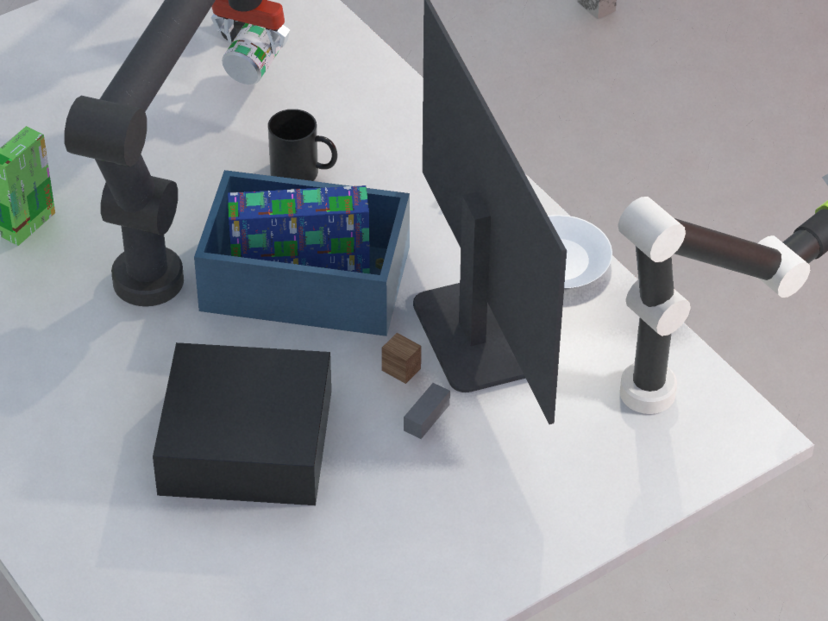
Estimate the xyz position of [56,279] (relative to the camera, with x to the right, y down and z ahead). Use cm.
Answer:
(-56.8, -5.0, 364.9)

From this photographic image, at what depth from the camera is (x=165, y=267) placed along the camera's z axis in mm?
3604

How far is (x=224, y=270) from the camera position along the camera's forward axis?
138.72 inches

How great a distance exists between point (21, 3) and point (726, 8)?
168.0 centimetres

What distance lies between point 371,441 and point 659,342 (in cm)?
45.1

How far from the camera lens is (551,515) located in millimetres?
3319

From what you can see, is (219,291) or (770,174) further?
(770,174)

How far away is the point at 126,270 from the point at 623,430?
2.702 feet

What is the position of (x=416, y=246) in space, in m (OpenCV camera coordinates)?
(0.003, -0.104, 3.704)

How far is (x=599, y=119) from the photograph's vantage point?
5183mm

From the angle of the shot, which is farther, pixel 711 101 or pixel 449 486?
pixel 711 101

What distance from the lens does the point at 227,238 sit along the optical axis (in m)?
3.684

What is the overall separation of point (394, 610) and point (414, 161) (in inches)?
36.55

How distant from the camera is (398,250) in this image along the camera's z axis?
11.693 ft

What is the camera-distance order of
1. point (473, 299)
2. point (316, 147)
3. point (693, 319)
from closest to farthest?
1. point (473, 299)
2. point (316, 147)
3. point (693, 319)

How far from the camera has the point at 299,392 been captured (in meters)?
3.364

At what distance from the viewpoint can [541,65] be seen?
5313mm
